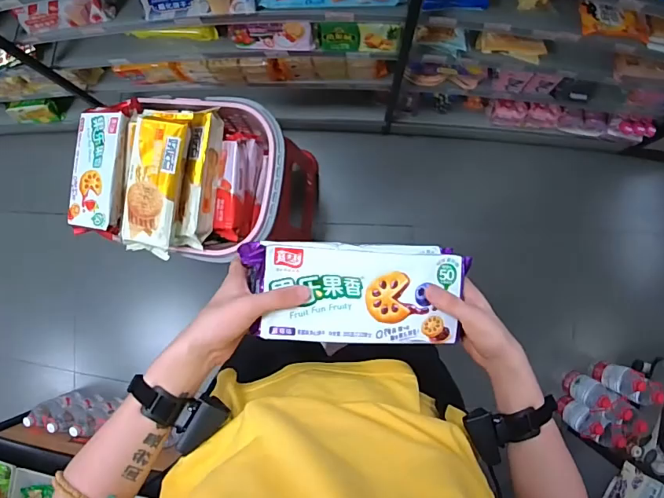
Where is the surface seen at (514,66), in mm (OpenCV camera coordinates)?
(465, -441, 1085)

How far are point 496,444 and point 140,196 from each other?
0.697 meters

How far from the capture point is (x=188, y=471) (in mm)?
455

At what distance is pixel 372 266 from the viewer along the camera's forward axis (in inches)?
20.69

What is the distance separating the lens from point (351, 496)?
31.3cm

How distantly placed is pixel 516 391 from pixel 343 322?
0.715 feet

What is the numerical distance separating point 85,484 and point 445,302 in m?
0.426

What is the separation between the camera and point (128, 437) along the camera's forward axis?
438 mm

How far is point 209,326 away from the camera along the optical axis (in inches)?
18.64

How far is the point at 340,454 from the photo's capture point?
38.1 cm

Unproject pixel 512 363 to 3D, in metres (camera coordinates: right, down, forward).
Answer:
(0.206, 0.131, 0.513)

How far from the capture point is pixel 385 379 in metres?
0.558

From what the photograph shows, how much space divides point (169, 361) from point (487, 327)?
0.339 m

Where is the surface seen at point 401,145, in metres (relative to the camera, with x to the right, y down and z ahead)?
(0.244, -0.356, 1.642)

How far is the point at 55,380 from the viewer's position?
1609 millimetres

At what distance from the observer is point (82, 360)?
1.628 meters
